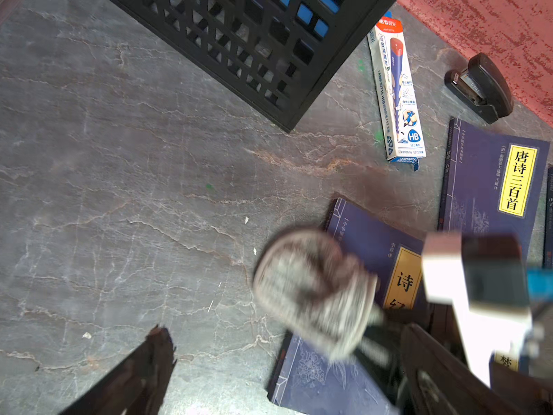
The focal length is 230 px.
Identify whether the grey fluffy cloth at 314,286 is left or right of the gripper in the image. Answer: The lateral correction needed for the grey fluffy cloth is to the right.
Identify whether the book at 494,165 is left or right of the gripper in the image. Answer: The lateral correction needed for the book at 494,165 is to the right.
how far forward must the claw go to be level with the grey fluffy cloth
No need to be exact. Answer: The grey fluffy cloth lies ahead of the gripper tips, along the gripper axis, by 3 inches.
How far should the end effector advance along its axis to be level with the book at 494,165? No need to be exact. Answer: In the pointing direction, the distance still to close between the jaws and the book at 494,165 is 10 inches.
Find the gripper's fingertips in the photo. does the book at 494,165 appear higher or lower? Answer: In the photo, the book at 494,165 appears higher than the gripper's fingertips.
